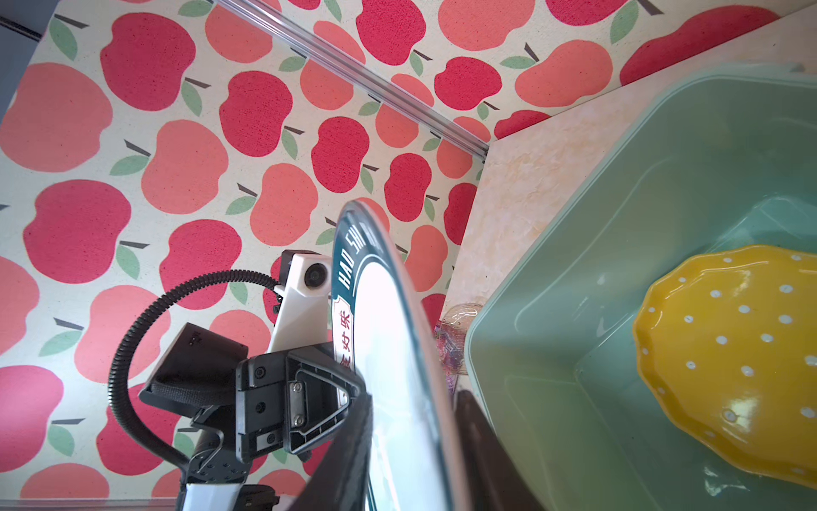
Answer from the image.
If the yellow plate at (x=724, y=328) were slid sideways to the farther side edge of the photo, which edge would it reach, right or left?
left
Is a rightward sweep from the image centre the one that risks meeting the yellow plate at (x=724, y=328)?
yes
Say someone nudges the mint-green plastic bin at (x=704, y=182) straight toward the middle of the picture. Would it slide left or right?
left
